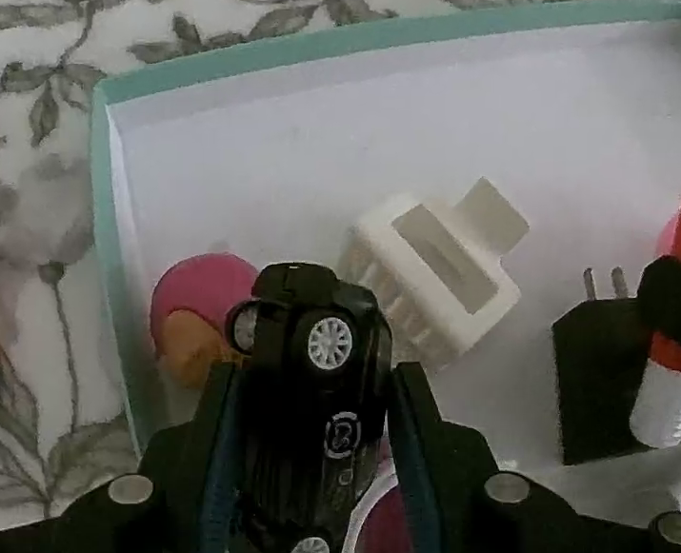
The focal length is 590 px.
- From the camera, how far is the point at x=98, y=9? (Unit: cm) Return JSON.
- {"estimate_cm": 22.2}
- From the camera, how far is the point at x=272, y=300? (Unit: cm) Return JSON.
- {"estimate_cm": 11.2}
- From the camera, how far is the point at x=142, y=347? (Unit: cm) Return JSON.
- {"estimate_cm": 16.4}
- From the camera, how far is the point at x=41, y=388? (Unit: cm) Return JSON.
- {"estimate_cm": 17.2}
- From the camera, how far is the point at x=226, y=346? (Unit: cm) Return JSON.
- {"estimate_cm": 14.3}
